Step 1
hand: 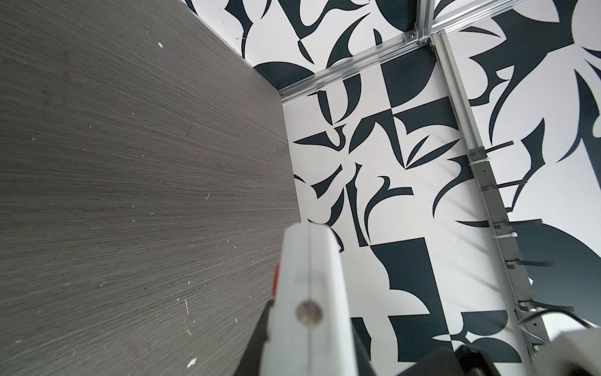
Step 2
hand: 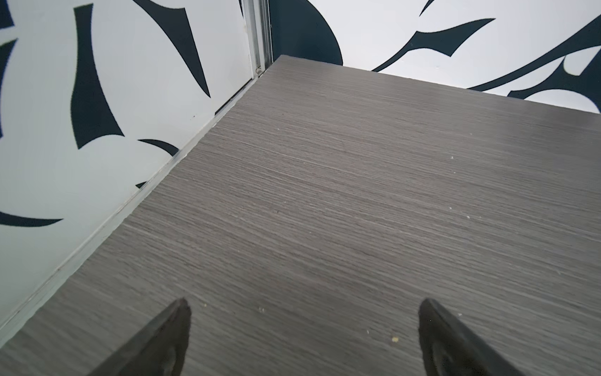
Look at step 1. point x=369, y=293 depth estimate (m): 0.628
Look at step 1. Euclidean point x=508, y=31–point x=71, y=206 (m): 0.851
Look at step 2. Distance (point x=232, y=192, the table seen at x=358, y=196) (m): 0.122
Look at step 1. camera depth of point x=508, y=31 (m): 0.546
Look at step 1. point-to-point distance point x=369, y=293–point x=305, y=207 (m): 0.277
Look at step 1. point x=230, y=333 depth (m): 0.341
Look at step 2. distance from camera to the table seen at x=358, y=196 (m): 0.228
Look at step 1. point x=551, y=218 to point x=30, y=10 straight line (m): 0.843
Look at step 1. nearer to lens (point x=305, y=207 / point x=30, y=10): point x=30, y=10
